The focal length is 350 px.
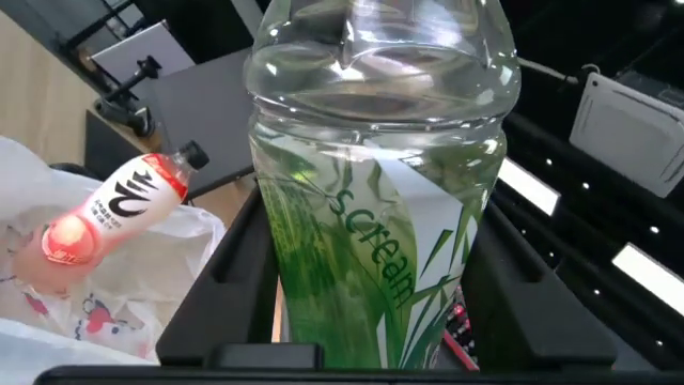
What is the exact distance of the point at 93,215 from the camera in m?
0.339

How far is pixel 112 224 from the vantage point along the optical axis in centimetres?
34.0

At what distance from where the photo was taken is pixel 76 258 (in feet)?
1.125

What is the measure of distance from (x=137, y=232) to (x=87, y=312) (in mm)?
99

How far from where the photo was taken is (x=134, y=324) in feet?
1.276

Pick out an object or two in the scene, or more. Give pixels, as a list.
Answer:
- clear bottle (385, 139)

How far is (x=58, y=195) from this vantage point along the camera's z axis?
1.257 feet

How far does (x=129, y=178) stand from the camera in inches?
13.21

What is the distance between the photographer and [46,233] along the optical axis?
33.5cm

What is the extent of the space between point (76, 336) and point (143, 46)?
1212 millimetres

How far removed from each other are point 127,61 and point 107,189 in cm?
113.4

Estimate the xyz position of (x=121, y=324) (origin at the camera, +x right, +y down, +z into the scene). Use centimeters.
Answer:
(-24.0, 14.2, 37.7)

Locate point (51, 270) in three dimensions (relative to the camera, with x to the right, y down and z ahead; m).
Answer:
(-0.281, 0.074, 0.335)

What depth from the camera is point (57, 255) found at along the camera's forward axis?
33.5 centimetres

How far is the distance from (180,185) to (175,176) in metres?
0.010
